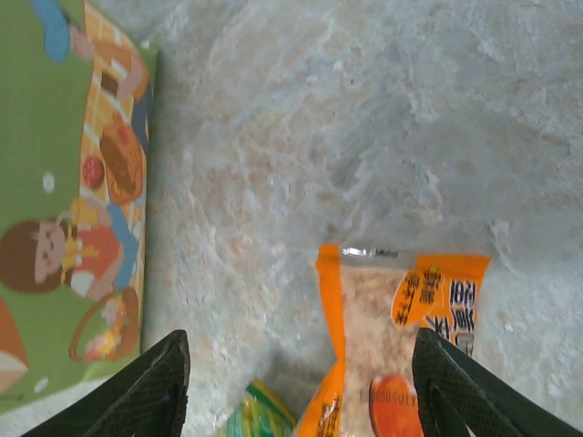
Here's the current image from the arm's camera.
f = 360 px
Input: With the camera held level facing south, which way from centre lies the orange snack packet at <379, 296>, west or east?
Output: west
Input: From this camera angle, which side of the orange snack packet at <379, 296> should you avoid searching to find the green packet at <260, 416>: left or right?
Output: right
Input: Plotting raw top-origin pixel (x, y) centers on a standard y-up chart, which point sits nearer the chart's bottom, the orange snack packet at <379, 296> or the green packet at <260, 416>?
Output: the orange snack packet
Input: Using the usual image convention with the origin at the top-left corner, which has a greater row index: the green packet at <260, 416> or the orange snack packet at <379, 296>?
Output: the green packet
